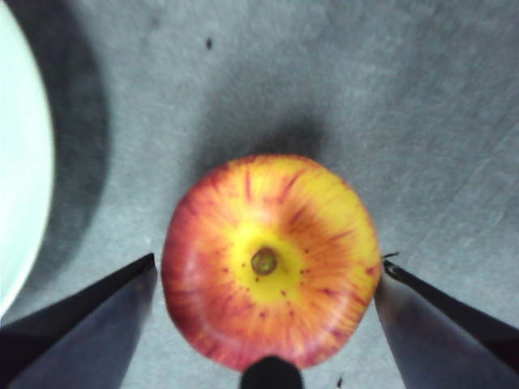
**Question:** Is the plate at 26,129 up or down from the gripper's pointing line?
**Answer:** up

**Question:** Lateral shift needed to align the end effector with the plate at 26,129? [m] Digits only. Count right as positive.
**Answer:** -0.096

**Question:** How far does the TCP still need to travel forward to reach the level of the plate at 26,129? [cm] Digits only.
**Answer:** 3.2

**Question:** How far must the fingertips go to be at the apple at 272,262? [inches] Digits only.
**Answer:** 1.2

